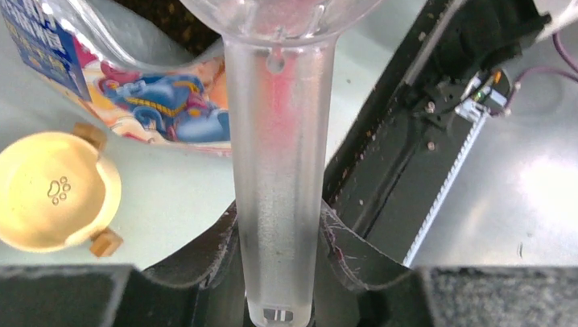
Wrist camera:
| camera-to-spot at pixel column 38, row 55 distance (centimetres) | 26.0 |
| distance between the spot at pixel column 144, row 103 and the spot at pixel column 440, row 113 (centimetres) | 38.9 |
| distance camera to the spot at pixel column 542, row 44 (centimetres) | 54.9 |
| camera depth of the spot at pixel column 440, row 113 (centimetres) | 48.9 |
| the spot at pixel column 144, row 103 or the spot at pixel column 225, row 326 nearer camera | spot at pixel column 225, row 326 |
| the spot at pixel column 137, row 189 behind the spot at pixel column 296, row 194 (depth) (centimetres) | 32.1 |
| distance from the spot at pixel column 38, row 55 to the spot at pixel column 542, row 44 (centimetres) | 67.1 |
